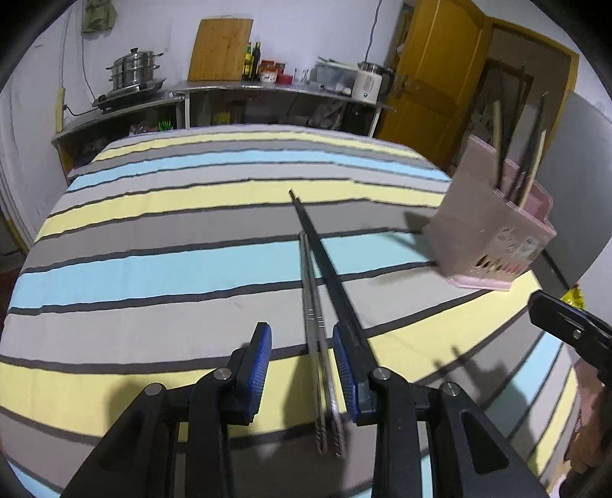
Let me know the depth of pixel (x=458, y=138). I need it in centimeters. It's roughly 238.9 centimeters from the lens.
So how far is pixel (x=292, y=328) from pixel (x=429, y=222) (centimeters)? Approximately 24.7 centimeters.
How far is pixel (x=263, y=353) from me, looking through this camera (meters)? Close to 0.098 meters.
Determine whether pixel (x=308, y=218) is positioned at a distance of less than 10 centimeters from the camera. Nope
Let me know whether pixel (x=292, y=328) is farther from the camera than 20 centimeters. Nope
